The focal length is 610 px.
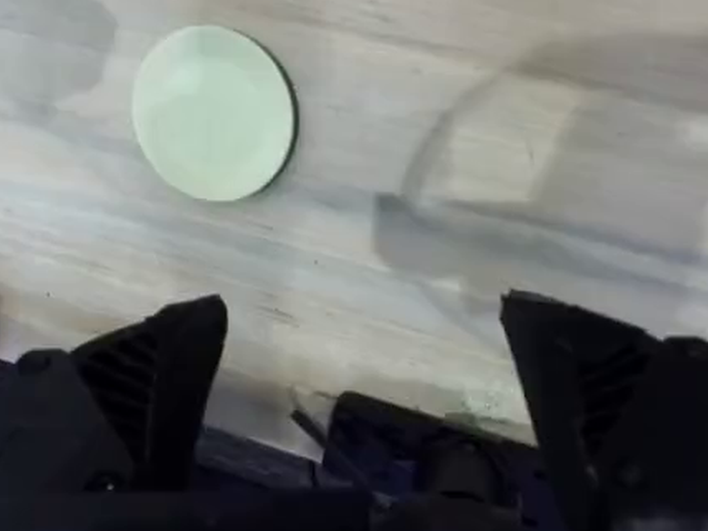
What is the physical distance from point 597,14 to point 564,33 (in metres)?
0.02

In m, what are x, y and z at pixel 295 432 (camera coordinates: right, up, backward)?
(-0.046, -0.130, -0.471)

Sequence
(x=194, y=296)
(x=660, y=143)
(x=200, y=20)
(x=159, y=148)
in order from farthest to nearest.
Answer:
(x=194, y=296) → (x=159, y=148) → (x=200, y=20) → (x=660, y=143)

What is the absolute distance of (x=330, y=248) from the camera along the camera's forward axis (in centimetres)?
42.2

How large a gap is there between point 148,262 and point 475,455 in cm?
27.6

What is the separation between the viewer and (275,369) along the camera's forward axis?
0.46 m

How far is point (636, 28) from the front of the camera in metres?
0.34

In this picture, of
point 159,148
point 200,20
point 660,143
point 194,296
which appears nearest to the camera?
point 660,143

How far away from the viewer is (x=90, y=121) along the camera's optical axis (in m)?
0.43

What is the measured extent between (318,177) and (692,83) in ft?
0.76

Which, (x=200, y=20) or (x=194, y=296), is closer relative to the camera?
(x=200, y=20)

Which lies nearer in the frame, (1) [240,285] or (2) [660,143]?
(2) [660,143]

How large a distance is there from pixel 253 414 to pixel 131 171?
0.21 metres

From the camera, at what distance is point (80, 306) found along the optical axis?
1.581 ft

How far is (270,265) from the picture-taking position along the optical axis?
43.6 cm

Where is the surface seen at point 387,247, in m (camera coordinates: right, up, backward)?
(0.023, 0.012, -0.413)

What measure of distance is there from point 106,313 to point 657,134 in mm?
410

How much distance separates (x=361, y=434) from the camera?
44.2 centimetres

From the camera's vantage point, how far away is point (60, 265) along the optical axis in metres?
0.47

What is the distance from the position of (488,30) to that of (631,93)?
9.1cm

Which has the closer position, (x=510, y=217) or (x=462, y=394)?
(x=510, y=217)

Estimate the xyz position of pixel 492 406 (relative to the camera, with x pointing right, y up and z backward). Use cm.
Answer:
(9.8, -10.0, -42.9)

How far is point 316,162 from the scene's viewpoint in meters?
0.41
